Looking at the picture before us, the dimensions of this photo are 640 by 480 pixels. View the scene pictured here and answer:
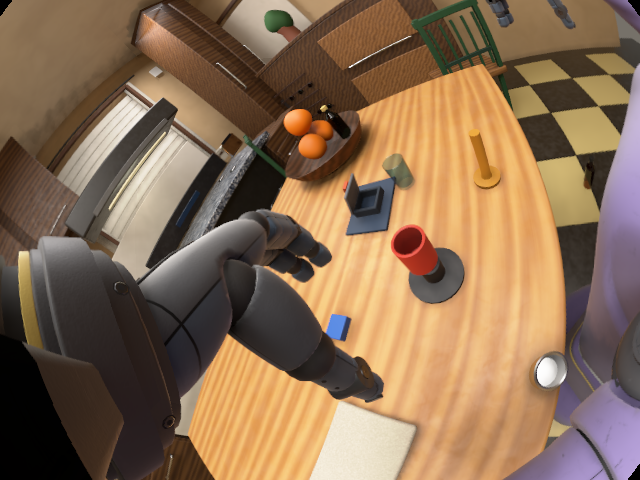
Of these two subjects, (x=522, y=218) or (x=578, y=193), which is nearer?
(x=522, y=218)

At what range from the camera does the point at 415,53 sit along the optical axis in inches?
53.10

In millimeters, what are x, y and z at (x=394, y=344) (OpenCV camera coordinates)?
(142, 199, 402)

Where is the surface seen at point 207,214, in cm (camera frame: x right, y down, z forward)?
(-80.7, -18.3, 155.0)

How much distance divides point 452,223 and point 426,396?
34.5 cm

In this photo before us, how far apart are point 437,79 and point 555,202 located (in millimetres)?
921

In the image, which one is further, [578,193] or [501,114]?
[578,193]

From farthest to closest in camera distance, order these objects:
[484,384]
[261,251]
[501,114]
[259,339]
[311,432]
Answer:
1. [501,114]
2. [311,432]
3. [484,384]
4. [261,251]
5. [259,339]

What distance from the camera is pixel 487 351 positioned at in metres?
0.28

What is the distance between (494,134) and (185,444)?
7.377 ft

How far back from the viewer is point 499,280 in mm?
322

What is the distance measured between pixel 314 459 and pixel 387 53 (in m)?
2.35

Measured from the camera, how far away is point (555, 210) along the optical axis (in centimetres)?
79.9

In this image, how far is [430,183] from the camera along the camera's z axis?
540 mm

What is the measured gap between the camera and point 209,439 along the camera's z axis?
1.825 ft

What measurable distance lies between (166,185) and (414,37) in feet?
8.68

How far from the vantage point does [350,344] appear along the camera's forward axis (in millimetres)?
465

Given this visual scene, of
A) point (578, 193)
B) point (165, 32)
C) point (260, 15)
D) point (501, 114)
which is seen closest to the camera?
point (501, 114)

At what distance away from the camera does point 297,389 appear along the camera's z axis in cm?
48.2

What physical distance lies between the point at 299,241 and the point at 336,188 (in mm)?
688

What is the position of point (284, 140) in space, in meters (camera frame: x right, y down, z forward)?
(-0.311, -0.871, 1.918)

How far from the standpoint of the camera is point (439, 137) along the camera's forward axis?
59.4 centimetres

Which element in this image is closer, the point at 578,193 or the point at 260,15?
the point at 578,193
